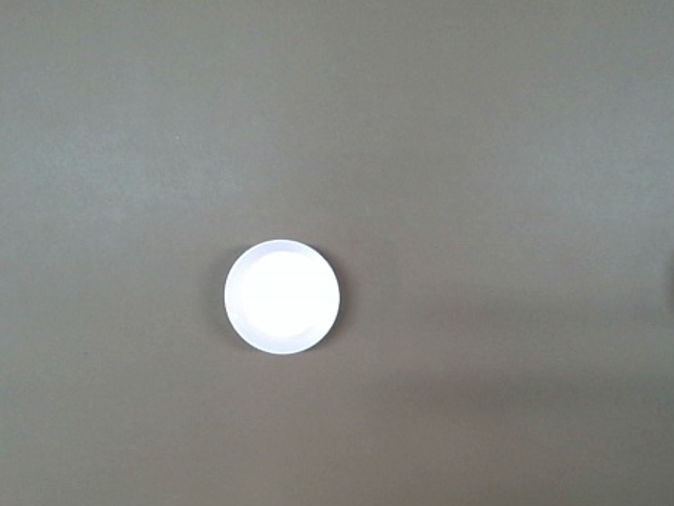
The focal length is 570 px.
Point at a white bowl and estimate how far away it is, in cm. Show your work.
Position in the image: (281, 292)
Edge pixels: (225, 297), (339, 297)
Span in pixels = 339 − 225 = 114 px
Real span ≈ 12.2 cm
Distance = focal length × real span / span in pixels = 570 × 12.2 / 114 = 61.0 cm
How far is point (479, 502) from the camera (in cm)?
68.8
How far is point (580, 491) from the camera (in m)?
0.69
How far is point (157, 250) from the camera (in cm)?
62.1
